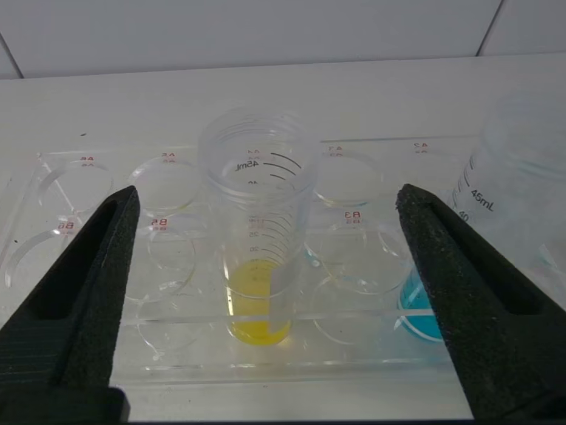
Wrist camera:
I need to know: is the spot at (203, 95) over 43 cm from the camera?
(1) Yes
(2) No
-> (2) No
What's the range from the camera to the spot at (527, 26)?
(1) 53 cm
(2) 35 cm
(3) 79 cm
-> (2) 35 cm
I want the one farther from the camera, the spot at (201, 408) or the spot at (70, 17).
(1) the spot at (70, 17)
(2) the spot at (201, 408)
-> (1) the spot at (70, 17)
